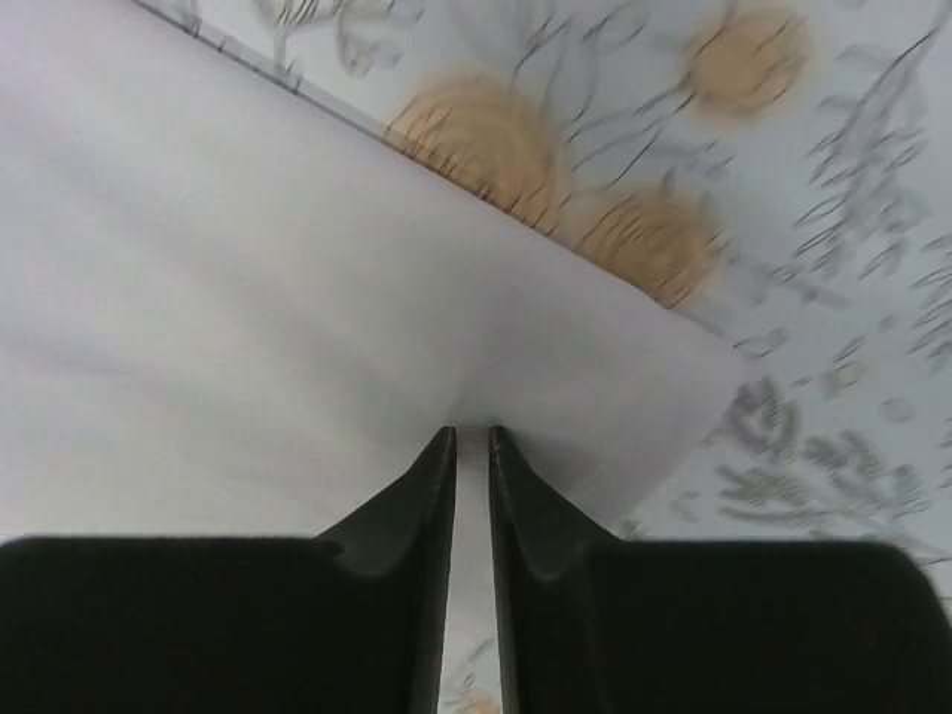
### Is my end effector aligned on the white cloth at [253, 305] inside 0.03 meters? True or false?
False.

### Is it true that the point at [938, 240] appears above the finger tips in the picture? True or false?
True.

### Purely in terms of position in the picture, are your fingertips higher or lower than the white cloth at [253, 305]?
Lower.

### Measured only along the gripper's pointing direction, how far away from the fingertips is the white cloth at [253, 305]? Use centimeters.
1.9

